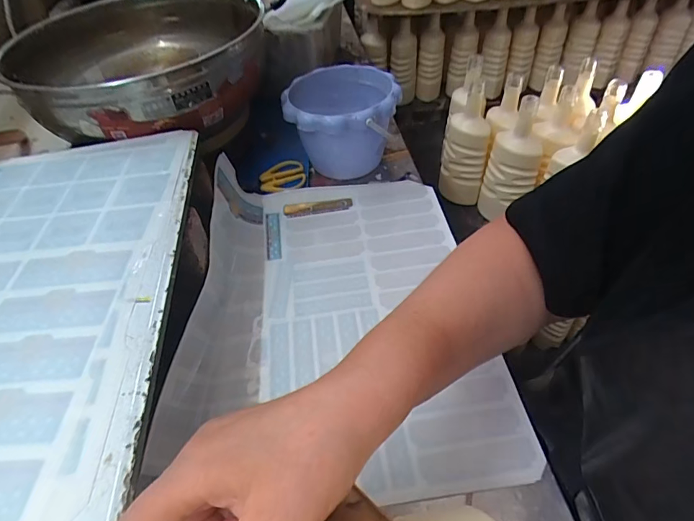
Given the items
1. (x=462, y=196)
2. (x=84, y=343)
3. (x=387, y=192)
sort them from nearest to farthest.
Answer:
1. (x=84, y=343)
2. (x=387, y=192)
3. (x=462, y=196)

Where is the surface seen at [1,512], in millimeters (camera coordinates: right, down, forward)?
(-193, 141, 242)

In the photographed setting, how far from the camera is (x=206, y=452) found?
0.640ft

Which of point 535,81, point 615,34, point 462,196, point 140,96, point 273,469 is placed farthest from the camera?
point 535,81

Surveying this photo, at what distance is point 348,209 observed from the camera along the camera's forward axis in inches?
22.90

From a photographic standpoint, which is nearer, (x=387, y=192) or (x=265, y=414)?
(x=265, y=414)

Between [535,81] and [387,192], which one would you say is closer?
[387,192]

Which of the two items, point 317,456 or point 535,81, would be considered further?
point 535,81

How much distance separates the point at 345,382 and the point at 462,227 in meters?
0.774

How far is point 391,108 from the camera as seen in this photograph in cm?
54.2

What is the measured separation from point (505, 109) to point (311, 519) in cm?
85.7

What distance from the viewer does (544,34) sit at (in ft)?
4.274

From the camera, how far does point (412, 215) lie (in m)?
0.564

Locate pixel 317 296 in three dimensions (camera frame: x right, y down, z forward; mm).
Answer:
(-33, 40, 480)

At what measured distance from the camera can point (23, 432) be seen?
271mm

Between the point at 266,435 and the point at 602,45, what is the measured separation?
1.513 m

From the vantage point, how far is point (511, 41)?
4.274 feet

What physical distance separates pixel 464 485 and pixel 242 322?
10.44 inches

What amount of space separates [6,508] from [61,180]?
31.5 cm

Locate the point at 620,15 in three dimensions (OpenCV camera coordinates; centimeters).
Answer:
(78.4, -70.3, 124.2)

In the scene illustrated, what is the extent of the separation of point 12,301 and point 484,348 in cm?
36.4

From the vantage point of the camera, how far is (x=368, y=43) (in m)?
1.262

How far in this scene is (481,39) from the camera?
1337mm
